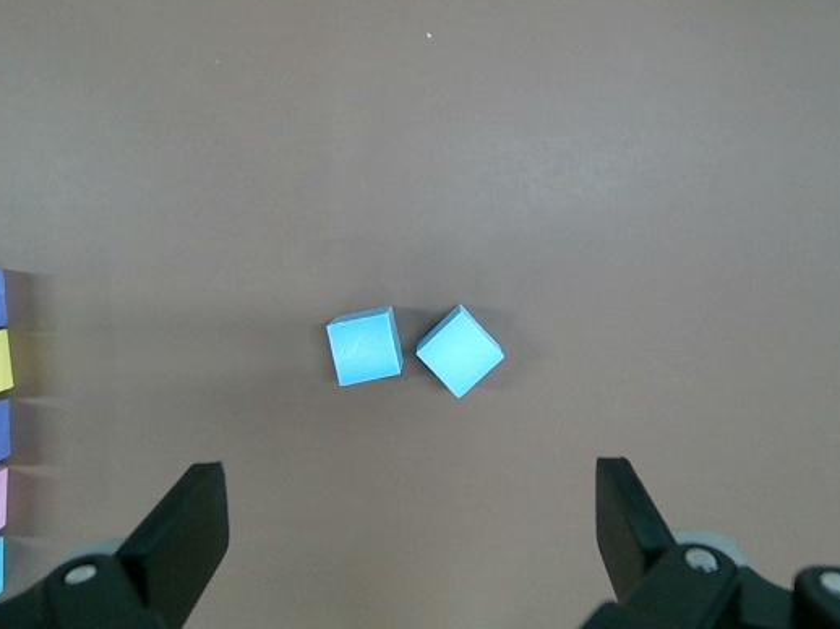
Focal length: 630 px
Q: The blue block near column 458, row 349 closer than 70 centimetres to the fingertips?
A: Yes.
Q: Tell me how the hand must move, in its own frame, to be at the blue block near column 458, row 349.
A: 2.0 centimetres to the right / 9.3 centimetres down / 43.1 centimetres forward.
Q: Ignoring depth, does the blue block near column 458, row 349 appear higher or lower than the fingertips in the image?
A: Higher.
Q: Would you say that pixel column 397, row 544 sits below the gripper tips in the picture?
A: Yes.
